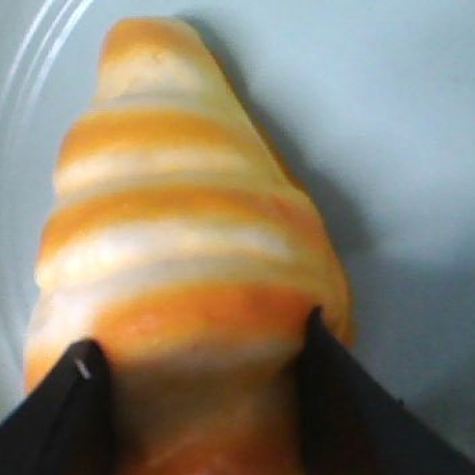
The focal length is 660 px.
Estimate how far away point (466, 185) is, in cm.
14.1
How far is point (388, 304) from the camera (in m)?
0.148
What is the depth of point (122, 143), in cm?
13.0
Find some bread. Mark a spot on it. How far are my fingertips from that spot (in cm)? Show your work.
Where the fingertips would meet: pixel (206, 390), depth ~ 11.7 cm
Bread: pixel (186, 252), depth ~ 11.2 cm
Ahead = object depth - fingertip depth = 11.2 - 11.7 = -0.5 cm
Right of the fingertips ~ -0.4 cm
Down from the fingertips ~ -2.5 cm
Distance = sqrt(ahead**2 + right**2 + down**2) = sqrt((-0.5)**2 + (-0.4)**2 + (-2.5)**2) = 2.6 cm
